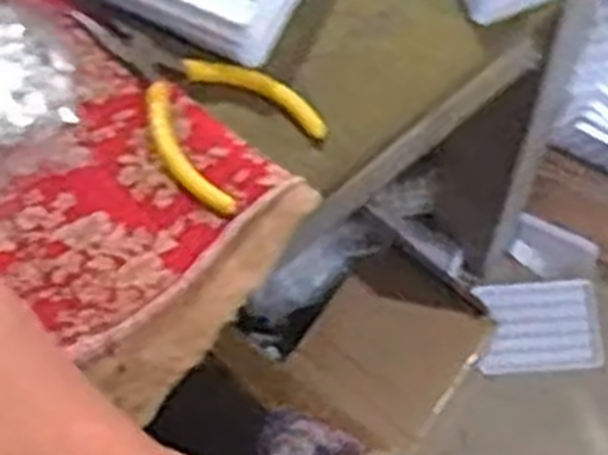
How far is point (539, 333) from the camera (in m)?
1.15
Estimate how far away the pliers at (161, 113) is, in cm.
48.4
